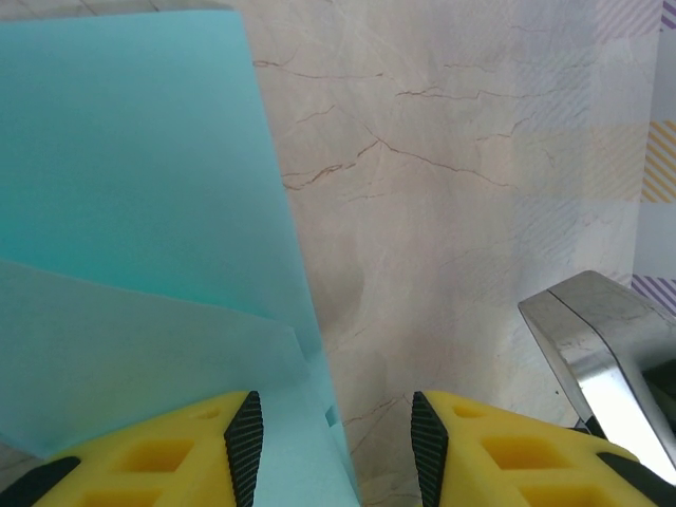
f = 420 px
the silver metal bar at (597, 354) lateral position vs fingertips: right: 53 millimetres
